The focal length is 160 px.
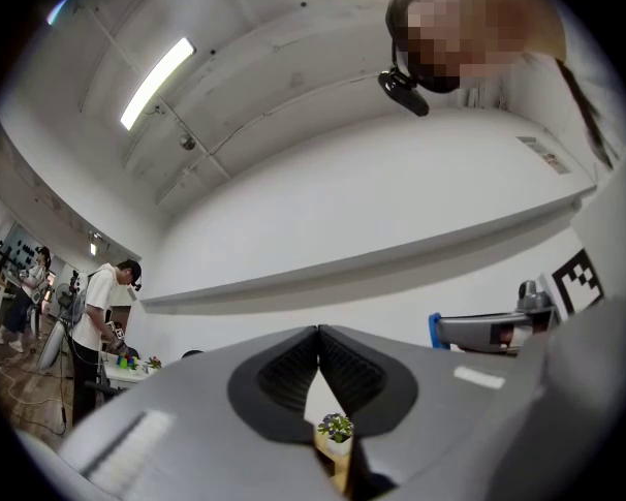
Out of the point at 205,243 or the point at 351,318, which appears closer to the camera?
the point at 351,318

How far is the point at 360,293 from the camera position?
0.688 metres

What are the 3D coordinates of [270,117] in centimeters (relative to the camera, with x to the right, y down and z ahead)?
(-43.7, -137.2, 127.8)

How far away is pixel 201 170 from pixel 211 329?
1.923m

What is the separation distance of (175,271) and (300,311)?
135.5 centimetres

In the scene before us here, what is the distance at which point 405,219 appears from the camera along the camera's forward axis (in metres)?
0.623

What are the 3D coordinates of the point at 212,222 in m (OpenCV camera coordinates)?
(-0.973, -0.271, 1.338)

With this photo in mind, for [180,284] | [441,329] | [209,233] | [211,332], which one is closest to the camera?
[441,329]

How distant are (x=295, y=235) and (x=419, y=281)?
0.642 m

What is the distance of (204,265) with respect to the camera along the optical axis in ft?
3.361

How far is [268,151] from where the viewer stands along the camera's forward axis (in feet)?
5.196

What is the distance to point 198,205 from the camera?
183.9 cm

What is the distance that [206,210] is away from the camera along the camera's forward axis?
5.218 feet

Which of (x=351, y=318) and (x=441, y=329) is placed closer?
(x=441, y=329)

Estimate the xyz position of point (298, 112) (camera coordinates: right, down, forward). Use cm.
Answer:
(-14.8, -139.9, 125.9)

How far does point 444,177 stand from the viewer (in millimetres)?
649

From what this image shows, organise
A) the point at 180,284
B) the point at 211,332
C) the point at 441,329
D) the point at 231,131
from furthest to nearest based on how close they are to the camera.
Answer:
the point at 231,131
the point at 180,284
the point at 211,332
the point at 441,329

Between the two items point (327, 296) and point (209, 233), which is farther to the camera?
point (209, 233)

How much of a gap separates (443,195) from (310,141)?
140.5cm

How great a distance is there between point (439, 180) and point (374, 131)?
2.748ft

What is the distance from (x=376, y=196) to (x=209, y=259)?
1195mm

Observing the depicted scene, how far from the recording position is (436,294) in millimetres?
549

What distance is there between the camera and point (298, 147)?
147.8cm
